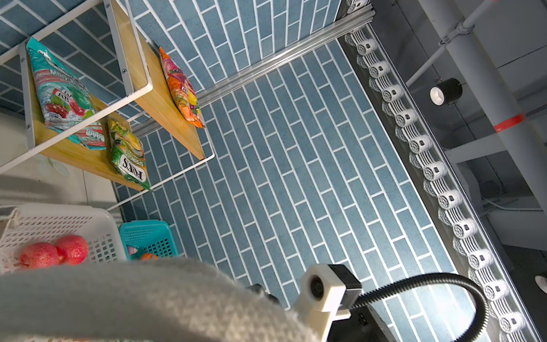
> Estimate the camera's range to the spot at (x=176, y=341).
77 mm.
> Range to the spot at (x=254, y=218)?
818 mm.
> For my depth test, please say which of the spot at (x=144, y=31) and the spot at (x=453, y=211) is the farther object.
The spot at (x=453, y=211).
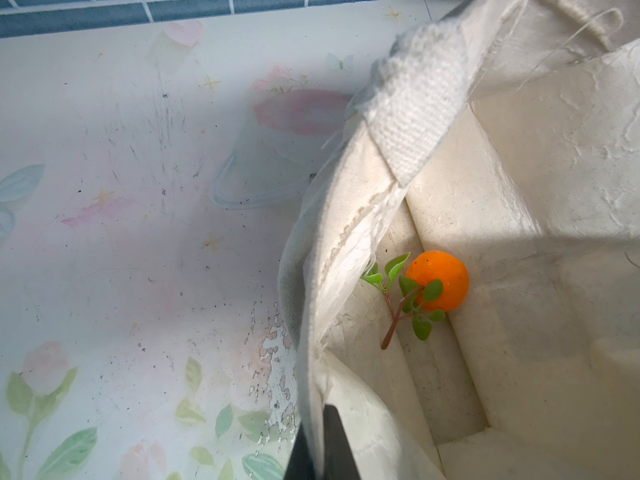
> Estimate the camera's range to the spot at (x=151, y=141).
345 mm.
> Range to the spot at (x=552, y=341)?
228 mm.
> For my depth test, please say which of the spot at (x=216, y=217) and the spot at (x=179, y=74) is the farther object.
The spot at (x=179, y=74).
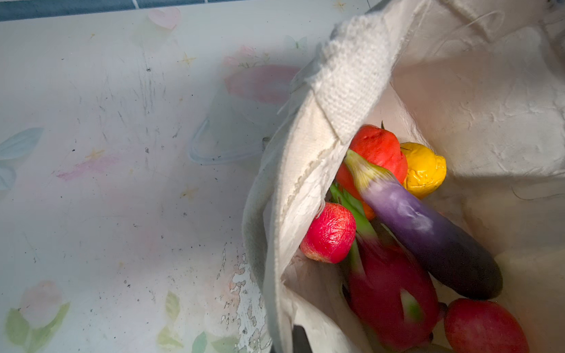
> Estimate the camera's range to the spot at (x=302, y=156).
93 mm.
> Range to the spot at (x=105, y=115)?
357 mm.
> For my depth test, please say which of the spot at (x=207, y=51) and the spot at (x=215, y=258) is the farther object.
The spot at (x=207, y=51).
